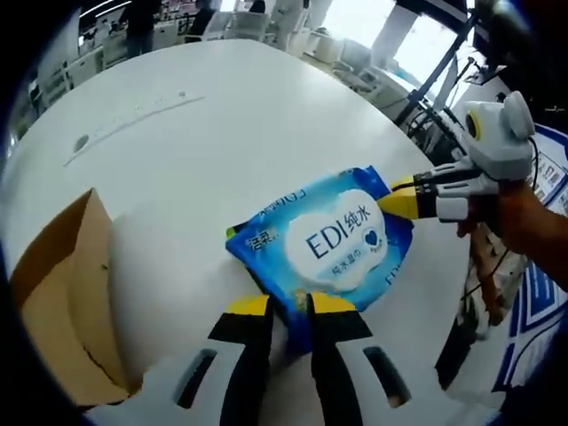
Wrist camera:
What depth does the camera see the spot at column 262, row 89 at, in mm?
317 mm.

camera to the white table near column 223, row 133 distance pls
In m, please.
0.224 m.

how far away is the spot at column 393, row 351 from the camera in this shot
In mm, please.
142 mm.

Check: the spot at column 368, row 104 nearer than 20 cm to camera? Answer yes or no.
No.

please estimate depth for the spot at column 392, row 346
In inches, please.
5.7 in.

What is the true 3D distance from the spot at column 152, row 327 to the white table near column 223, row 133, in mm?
237 mm.

